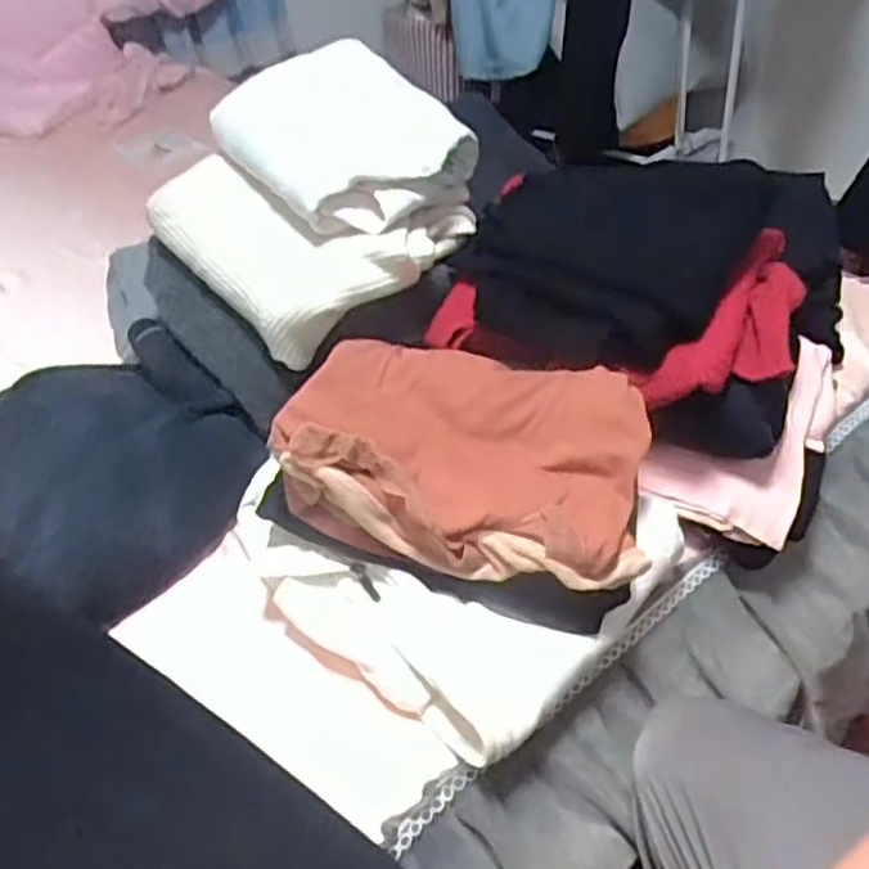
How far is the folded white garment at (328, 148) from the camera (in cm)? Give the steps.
Opposite edges: (284, 60), (457, 204)
True span: about 23.1 cm
Span in the image = sqrt((457 - 284)^2 + (204 - 60)^2) = 225 px
Focal length: about 850 px
Depth = focal length * true span / span in the image = 850 * 23.1 / 225 = 87.3 cm
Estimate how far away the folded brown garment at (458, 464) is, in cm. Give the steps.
Opposite edges: (269, 442), (638, 486)
True span: about 29.7 cm
Span in the image = sqrt((638 - 269)^2 + (486 - 442)^2) = 372 px
Depth = focal length * true span / span in the image = 850 * 29.7 / 372 = 67.9 cm
